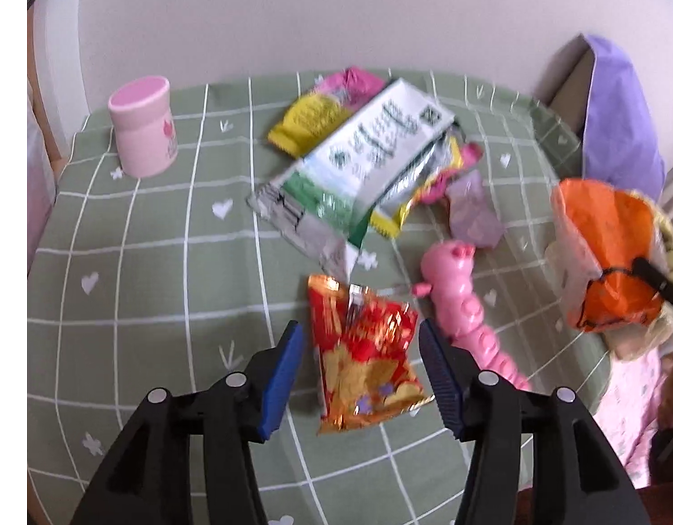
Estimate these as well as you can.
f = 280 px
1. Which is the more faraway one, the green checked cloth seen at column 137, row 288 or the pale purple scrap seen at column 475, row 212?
The pale purple scrap.
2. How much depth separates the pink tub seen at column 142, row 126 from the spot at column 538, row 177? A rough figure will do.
6 inches.
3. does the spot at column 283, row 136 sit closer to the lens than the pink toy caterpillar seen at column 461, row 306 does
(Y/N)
N.
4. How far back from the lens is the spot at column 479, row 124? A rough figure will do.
10 inches.
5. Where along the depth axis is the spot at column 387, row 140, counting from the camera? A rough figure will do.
7 inches.
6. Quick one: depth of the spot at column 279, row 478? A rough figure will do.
4 inches.
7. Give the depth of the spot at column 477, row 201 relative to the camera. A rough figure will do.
10 inches.
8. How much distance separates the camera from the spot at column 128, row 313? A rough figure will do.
5 inches.
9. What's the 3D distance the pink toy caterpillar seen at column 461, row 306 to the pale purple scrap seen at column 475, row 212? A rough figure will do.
5 inches.
